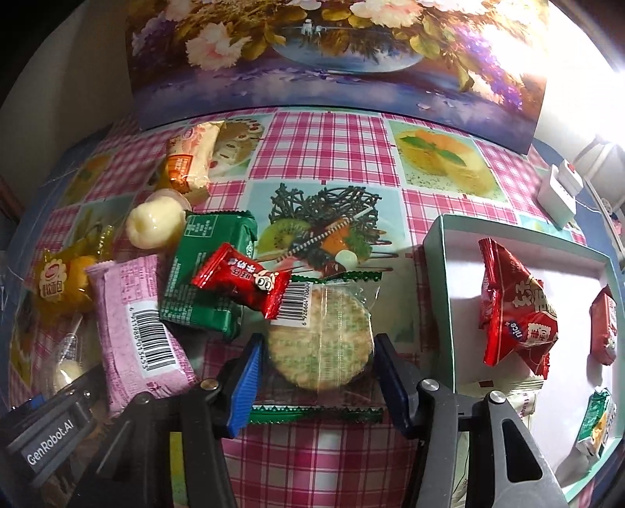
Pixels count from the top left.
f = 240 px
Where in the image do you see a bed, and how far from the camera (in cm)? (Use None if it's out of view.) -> None
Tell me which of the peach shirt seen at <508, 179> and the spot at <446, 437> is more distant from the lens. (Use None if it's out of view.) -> None
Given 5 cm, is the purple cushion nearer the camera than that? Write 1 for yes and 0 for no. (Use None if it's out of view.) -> None
Tell me the distance between the spot at <323, 316> and the spot at <521, 296>. -> About 10.6 cm.
Tell me if the red candy packet seen at <242, 281> is farther away than the spot at <347, 192>. Write 1 for yes and 0 for no. (Use None if it's out of view.) -> 0
Depth to the large red snack bag, please. (Use None if it's out of view.) -> About 9.0 cm.
Estimate the distance from the camera to the spot at <184, 173>. -> About 14.2 cm.
At which pixel can you see a green packet, and how far away, in cm? (Use None if it's out of view.) -> <189, 267>, 11.6 cm
